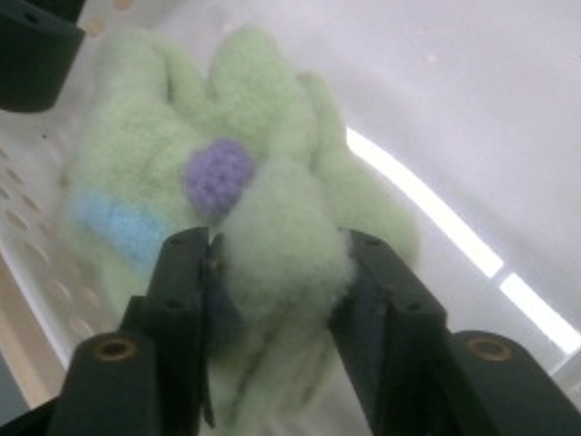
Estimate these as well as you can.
Query: distance from camera to the small purple knob at pixel [221, 175]? Round it. Spell it out.
Result: ten centimetres
Query: Depth reading at the point at [304, 294]? Round it. Spell it out.
Result: eight centimetres
Query: Would you say the point at [90, 44] sits under 40 centimetres away from the camera? (Y/N)
Result: Y
Query: From the small purple knob at pixel [221, 175], how far is the point at [187, 315]? Round it. Spell it out.
Result: three centimetres
Query: Which one is less deep in the scene, the point at [288, 58] or the point at [290, 297]?
Result: the point at [290, 297]
Query: Under 4 centimetres from the camera, the point at [187, 315]? (Y/N)
Result: N
Query: Compare the depth of the point at [226, 283] and the point at [150, 345]; which is closer to the camera?
Result: the point at [150, 345]
